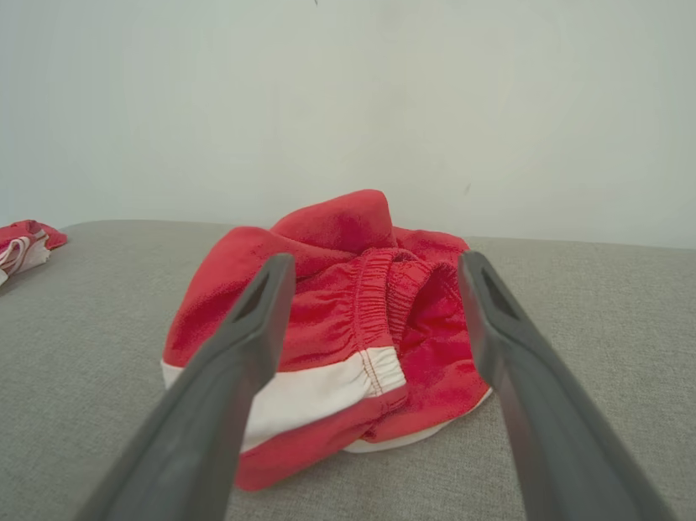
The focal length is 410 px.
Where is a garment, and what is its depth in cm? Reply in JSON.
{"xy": [377, 380], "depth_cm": 19.4}
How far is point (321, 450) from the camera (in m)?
0.18
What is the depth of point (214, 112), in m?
0.62
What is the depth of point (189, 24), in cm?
57.9
